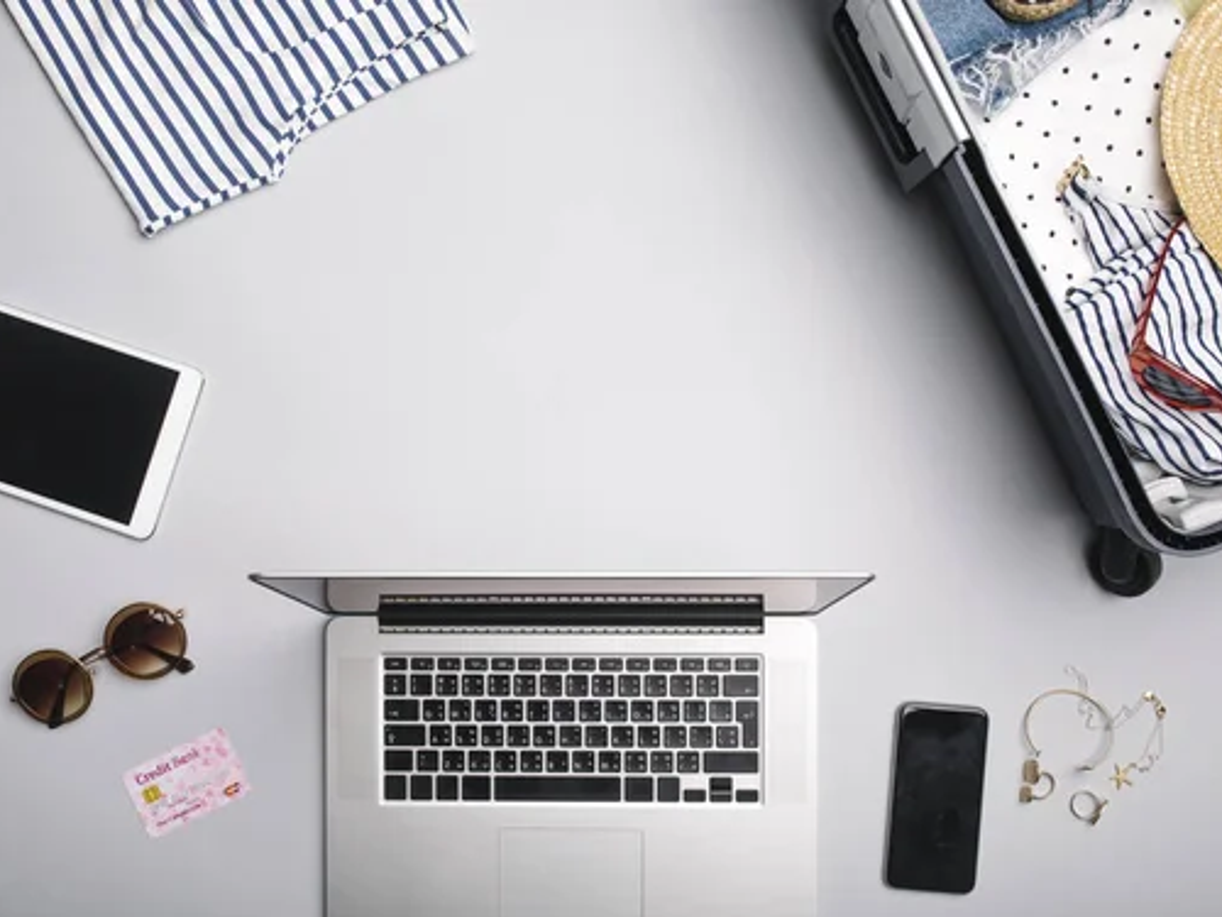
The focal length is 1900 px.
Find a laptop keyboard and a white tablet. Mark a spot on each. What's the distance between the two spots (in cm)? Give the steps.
Laptop keyboard: pixel (573, 729), depth: about 141.5 cm
White tablet: pixel (57, 416), depth: about 141.8 cm
Offset across the image: about 44.9 cm
Depth offset = 141.8 - 141.5 = 0.3 cm
Total distance = sqrt(offset across the image^2 + depth offset^2) = sqrt(44.9^2 + 0.3^2) = 44.9 cm
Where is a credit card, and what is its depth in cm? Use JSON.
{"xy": [186, 783], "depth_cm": 143.6}
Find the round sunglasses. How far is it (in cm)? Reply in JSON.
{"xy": [120, 646], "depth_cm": 142.3}
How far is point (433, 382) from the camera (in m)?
1.421
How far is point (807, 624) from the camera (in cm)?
141.1
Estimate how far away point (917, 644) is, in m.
1.431
